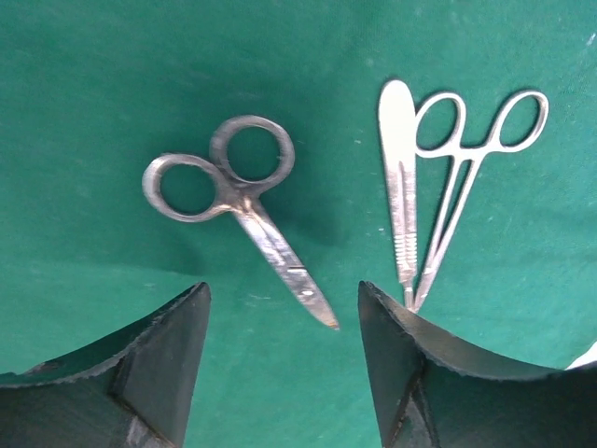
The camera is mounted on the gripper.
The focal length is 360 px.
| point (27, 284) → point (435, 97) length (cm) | 17.1 |
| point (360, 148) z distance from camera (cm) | 13.6 |
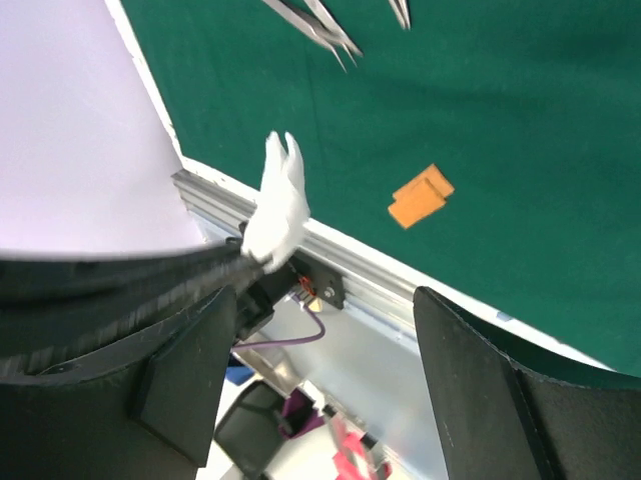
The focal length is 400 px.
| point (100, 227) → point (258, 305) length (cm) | 34.0 |
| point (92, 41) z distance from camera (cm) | 52.3 |
